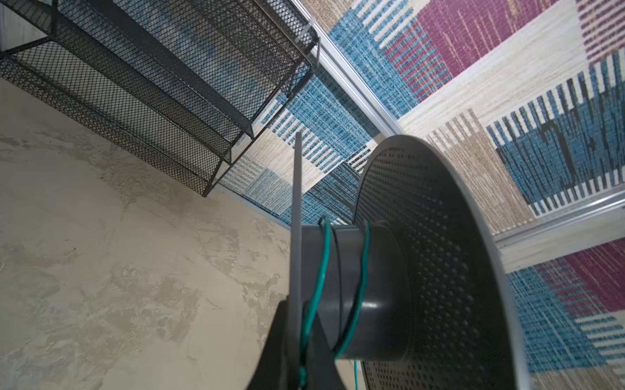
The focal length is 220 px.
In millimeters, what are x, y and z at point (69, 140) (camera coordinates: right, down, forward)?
(-422, -88, 356)

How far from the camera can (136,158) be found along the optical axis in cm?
42.6

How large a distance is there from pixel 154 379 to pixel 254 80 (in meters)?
0.471

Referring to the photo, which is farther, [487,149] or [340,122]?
[487,149]

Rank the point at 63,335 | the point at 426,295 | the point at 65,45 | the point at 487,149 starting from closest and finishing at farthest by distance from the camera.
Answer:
the point at 426,295, the point at 63,335, the point at 65,45, the point at 487,149

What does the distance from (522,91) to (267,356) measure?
1.919ft

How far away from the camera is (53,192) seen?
0.311 m

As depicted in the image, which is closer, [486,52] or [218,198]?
[486,52]

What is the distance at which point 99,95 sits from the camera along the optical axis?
386 millimetres

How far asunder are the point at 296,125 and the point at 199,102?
7.84 inches

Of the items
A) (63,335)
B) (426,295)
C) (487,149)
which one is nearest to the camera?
(426,295)

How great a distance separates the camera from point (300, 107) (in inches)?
17.93

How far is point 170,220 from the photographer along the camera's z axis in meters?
0.418

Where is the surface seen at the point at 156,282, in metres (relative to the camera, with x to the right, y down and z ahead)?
(-0.257, 0.135, 0.355)

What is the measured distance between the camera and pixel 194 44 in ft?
1.211

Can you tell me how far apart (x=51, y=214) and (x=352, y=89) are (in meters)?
0.494

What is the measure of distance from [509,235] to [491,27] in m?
0.601

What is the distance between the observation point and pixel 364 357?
4.52 inches

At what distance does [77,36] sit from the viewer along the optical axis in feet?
1.101

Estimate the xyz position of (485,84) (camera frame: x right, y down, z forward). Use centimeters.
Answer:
(31.5, -19.0, 42.2)

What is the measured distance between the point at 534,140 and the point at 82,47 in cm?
88.7

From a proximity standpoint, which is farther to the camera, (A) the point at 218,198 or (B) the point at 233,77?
(A) the point at 218,198

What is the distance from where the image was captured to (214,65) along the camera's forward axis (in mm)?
393
